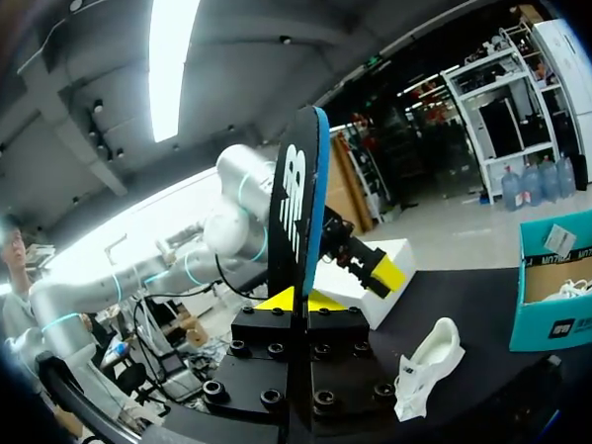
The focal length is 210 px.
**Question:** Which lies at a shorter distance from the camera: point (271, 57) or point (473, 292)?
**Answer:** Point (473, 292), it seems.

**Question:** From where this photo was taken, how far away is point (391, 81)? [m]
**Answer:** It's roughly 2.79 m from the lens.

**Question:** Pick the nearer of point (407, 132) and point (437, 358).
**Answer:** Point (437, 358), I think.

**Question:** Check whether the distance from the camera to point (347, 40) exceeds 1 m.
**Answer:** yes

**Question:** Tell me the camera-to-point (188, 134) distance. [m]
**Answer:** Looks like 3.90 m.

